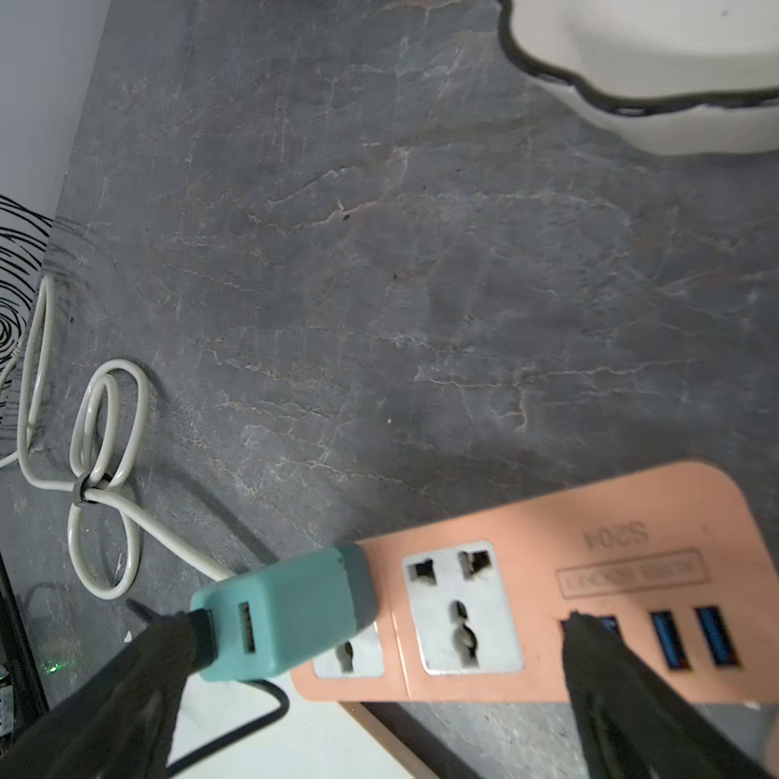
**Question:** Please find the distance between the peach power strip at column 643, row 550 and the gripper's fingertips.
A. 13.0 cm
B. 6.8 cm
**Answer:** B

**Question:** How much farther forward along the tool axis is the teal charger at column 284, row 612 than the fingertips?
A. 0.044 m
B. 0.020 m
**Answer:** B

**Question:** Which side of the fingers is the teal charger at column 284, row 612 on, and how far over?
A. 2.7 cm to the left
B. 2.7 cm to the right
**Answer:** A

